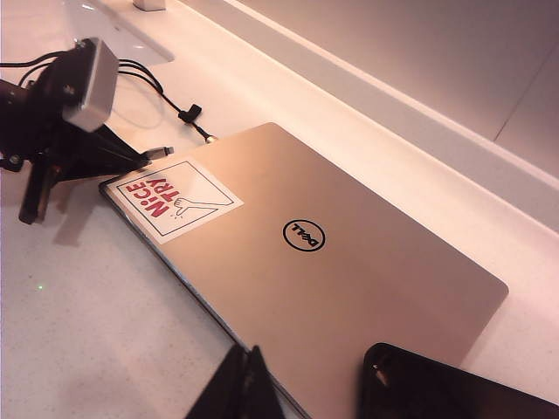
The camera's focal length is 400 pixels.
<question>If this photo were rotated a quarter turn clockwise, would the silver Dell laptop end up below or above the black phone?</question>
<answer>Above</answer>
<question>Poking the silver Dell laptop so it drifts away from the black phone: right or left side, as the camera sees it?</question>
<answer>Right</answer>
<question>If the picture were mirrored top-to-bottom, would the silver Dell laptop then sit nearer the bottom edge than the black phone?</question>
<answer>Yes</answer>
